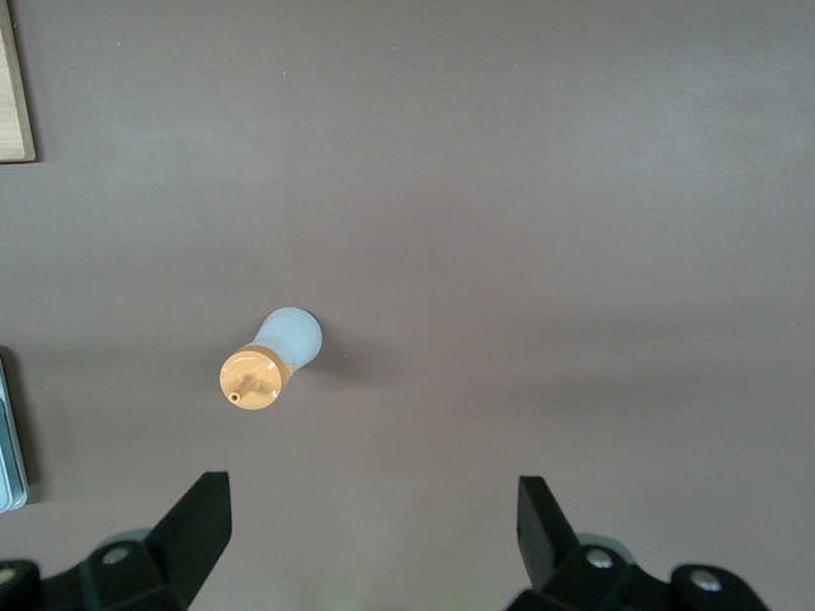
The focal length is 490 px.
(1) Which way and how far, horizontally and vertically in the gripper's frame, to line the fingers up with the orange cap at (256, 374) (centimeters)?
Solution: 11.6 cm to the left / 2.5 cm down
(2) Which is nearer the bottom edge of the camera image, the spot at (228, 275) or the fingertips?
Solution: The fingertips
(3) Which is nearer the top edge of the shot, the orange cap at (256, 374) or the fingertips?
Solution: The orange cap at (256, 374)
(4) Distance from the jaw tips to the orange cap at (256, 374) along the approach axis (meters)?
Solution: Roughly 0.248 m
